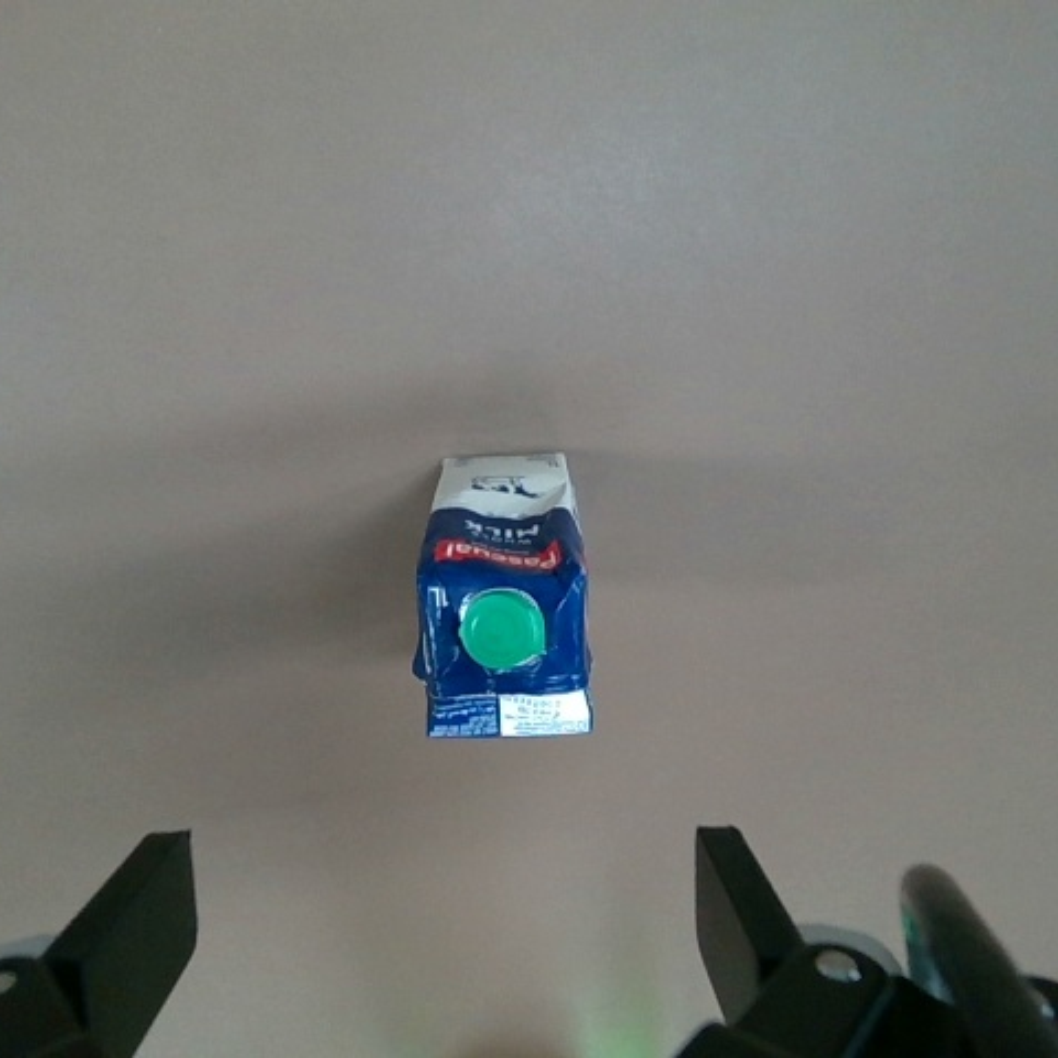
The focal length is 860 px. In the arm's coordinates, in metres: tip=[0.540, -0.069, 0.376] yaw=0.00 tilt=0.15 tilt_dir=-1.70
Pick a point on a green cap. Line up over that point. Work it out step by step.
Green cap: at (503, 622)
Where the gripper would land: (480, 534)
Error right in the image ~ 0.010 m
Error up in the image ~ -0.022 m
Image right, in the arm's axes = (cos(yaw), sin(yaw)) = (cos(0.00), sin(0.00)) = (1.000, 0.000)
Image up, in the arm's axes = (-sin(yaw), cos(yaw)) = (0.000, 1.000)
Move = error right * image right + error up * image up = 0.010 * (1.000, 0.000) + (-0.022) * (0.000, 1.000) = (0.010, -0.022) m
Goal = tip + move = (0.540, -0.069) + (0.010, -0.022) = (0.550, -0.091) m
Distance to move = sqrt(0.010**2 + (-0.022)**2) = 0.024 m
Lined up before the move (within 0.02 m)? 0.024 >= 0.02, so no
